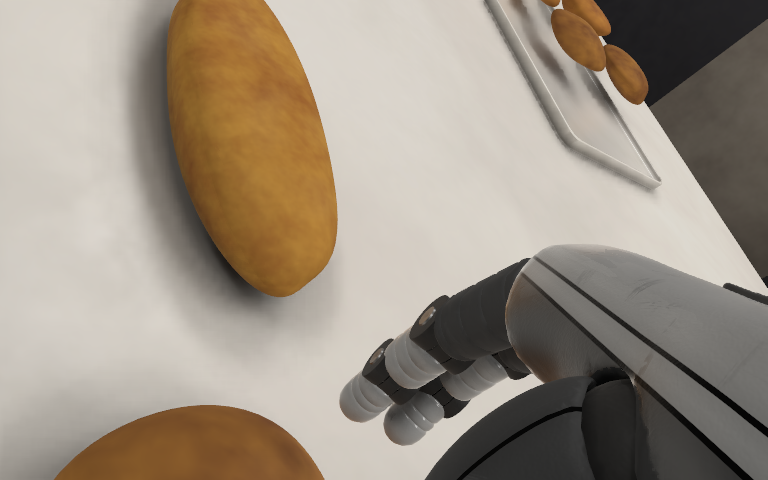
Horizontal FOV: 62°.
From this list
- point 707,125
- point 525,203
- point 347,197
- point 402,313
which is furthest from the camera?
point 707,125

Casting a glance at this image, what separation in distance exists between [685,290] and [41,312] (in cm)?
25.7

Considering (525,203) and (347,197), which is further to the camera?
(525,203)

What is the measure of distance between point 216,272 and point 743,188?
6.408 ft

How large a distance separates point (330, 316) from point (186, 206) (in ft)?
0.343

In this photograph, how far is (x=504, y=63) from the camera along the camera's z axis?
0.916 metres

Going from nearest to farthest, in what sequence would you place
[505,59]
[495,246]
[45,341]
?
[45,341] < [495,246] < [505,59]

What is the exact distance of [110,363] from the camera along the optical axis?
0.900 ft

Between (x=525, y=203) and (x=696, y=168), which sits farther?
(x=696, y=168)

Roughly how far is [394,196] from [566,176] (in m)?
0.388

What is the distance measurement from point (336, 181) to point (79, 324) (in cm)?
22.8

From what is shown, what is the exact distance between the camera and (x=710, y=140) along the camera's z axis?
1.994 m

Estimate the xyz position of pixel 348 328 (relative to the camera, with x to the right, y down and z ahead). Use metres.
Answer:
(-0.022, 0.054, 0.387)

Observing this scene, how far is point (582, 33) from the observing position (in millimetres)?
1004

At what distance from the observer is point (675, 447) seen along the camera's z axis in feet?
0.219

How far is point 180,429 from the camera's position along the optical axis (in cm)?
20.9

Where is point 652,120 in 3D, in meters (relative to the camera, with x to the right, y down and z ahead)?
(0.607, -0.270, 1.442)

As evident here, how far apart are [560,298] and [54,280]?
0.796ft

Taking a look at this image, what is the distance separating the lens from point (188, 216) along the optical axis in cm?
35.1

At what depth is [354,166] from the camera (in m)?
0.493

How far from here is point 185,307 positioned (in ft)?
1.037

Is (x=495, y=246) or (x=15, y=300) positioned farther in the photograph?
(x=495, y=246)

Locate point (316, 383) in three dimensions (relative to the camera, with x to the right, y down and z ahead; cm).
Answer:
(-3.7, 7.8, 34.5)
